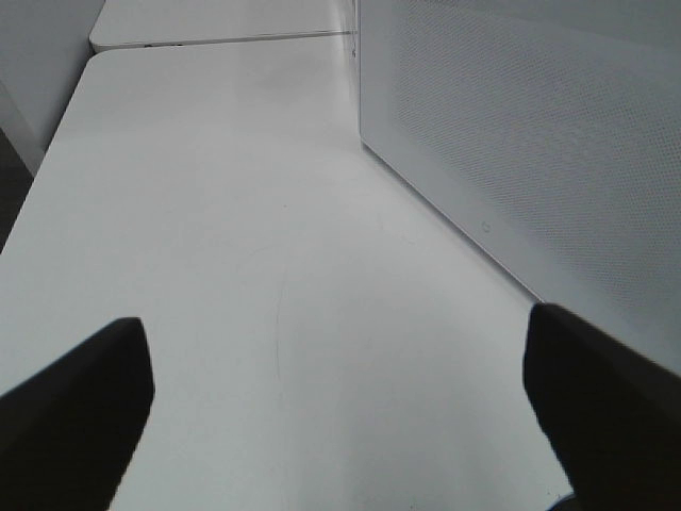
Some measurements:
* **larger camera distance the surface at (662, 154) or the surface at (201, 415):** surface at (201, 415)
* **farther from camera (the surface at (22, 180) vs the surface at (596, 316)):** surface at (22, 180)
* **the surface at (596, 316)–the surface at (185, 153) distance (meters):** 0.419
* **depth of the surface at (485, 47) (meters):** 0.346
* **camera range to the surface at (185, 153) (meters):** 0.563
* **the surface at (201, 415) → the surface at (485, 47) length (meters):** 0.317
